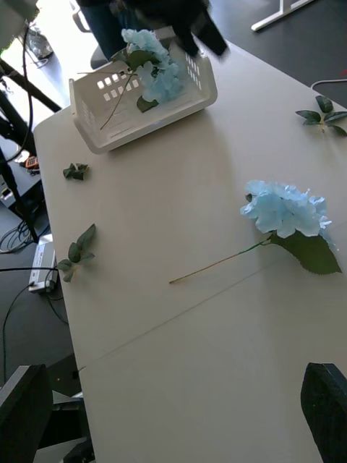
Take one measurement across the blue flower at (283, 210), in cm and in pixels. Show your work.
Real size ≈ 14.1 cm
Endpoints: (249, 202), (330, 221)
Apparent size = √((330 - 249)² + (221 - 202)²) = 83 px
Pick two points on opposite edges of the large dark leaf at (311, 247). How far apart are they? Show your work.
Real size ≈ 5.3 cm
Endpoints: (300, 262), (320, 236)
Apparent size = √((320 - 300)² + (262 - 236)²) = 33 px
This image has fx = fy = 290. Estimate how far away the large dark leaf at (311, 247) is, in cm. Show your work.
Distance from the camera = focal length · real size / apparent size = 290 · 5.3 / 33 = 46.6 cm
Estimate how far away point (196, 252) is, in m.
0.539
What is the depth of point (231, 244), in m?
0.528
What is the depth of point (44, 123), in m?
1.005
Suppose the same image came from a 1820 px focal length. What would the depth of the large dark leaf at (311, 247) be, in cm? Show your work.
Distance from the camera = focal length · real size / apparent size = 1820 · 5.3 / 33 = 292.3 cm
